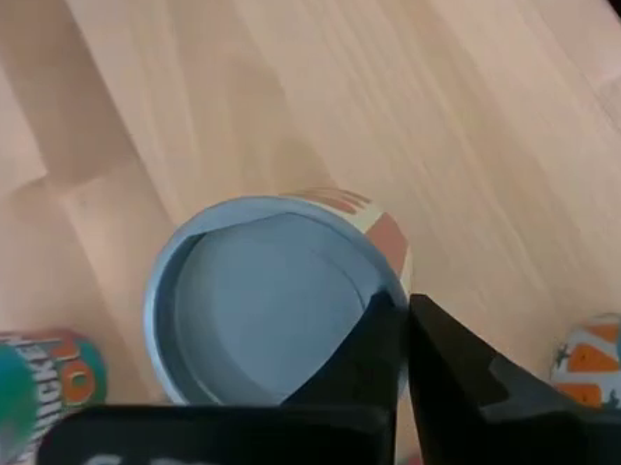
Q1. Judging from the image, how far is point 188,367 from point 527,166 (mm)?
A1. 159mm

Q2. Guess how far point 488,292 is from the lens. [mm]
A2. The depth is 185mm.

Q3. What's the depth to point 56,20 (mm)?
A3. About 278mm from the camera.

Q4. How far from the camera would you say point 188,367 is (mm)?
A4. Depth: 126mm.

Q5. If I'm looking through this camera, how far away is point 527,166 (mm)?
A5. I'd estimate 192mm.

